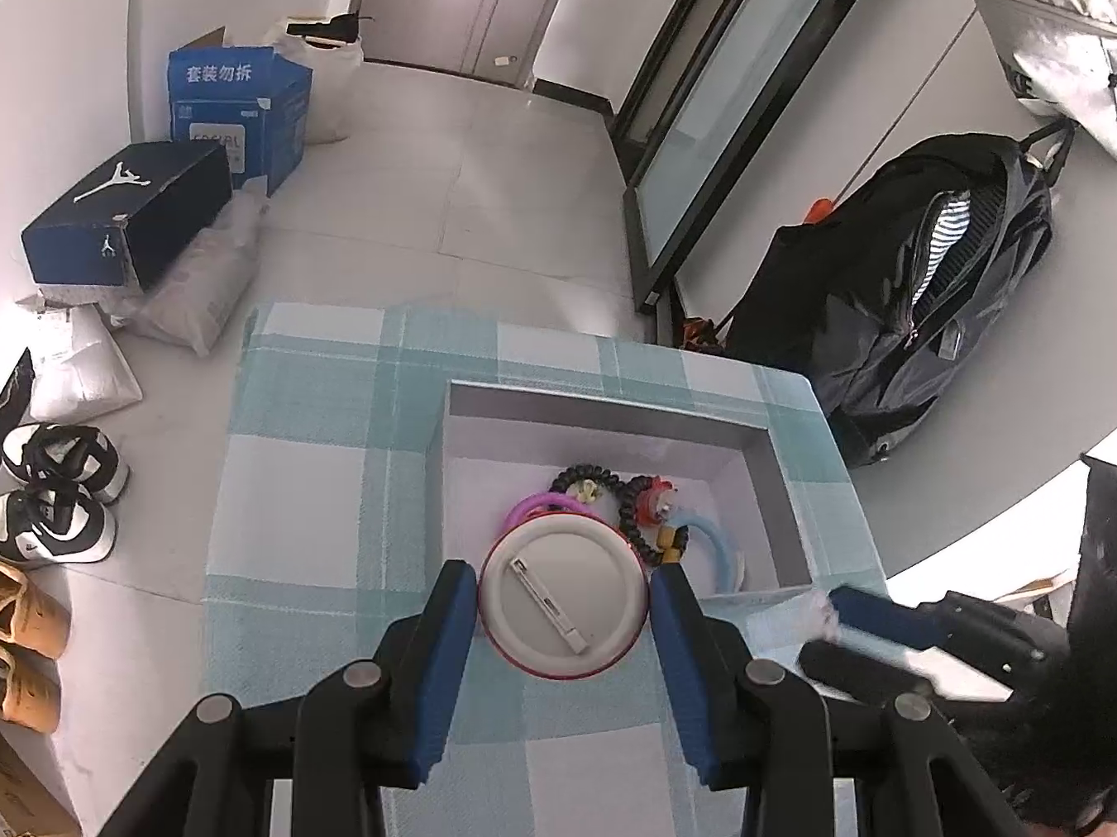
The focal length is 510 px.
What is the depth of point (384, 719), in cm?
6.9
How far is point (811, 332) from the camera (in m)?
0.462
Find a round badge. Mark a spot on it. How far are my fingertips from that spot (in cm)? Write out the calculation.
Where the fingertips would meet: at (559, 587), depth ≈ 13.1 cm
Round badge: at (562, 589), depth ≈ 12.0 cm
Forward = object depth − fingertip depth = 12.0 − 13.1 = -1.1 cm
Right of the fingertips ≈ 0.1 cm
Down from the fingertips ≈ -0.2 cm
Straight-line distance = √(forward² + right² + down²) = √((-1.1)² + 0.1² + (-0.2)²) = 1.1 cm
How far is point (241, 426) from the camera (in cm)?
22.7
